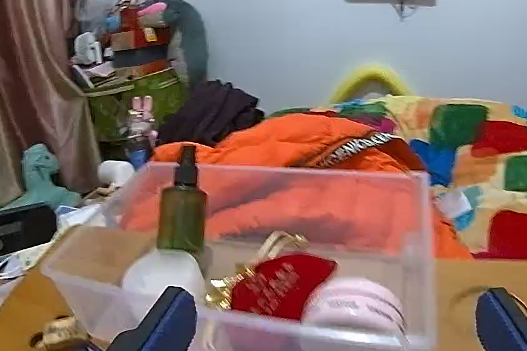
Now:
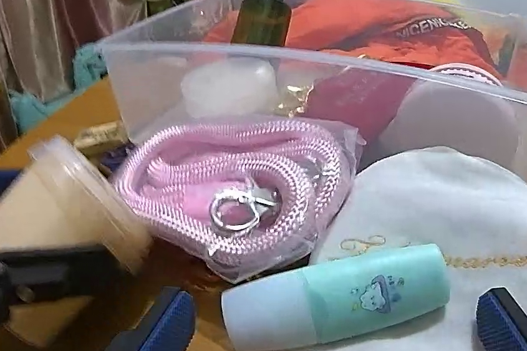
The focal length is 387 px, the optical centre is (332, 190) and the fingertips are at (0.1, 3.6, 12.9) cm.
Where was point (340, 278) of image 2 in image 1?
out of view
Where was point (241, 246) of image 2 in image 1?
out of view
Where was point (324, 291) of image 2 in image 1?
out of view
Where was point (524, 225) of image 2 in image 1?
out of view
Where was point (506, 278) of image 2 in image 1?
out of view
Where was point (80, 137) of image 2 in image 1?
[46, 331]
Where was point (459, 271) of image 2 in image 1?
out of view
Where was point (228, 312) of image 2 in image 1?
out of view
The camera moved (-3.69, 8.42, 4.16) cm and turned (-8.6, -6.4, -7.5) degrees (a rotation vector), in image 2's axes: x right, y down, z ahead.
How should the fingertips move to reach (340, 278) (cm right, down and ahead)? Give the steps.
In image 1: out of view, so can't triangulate
Depth by eye: about 11.6 cm
Right of the camera = (x - centre x) * depth / focal length = (340 - 332) * 11.6 / 387 = 0.2 cm
Down from the camera = (y - centre y) * depth / focal length = (278 - 190) * 11.6 / 387 = 2.6 cm
Offset = (right, down, depth) - fingertips = (0.2, 2.6, 11.6) - (0.1, 3.6, 12.9) = (0.1, -1.0, -1.3) cm
Between the fingers? maybe
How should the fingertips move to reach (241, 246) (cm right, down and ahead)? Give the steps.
In image 1: out of view, so can't triangulate
Depth by eye: about 12.4 cm
Right of the camera = (x - centre x) * depth / focal length = (241 - 332) * 12.4 / 387 = -2.9 cm
Down from the camera = (y - centre y) * depth / focal length = (246 - 190) * 12.4 / 387 = 1.8 cm
Offset = (right, down, depth) - fingertips = (-2.9, 1.8, 12.4) - (0.1, 3.6, 12.9) = (-3.0, -1.8, -0.5) cm
Between the fingers? no
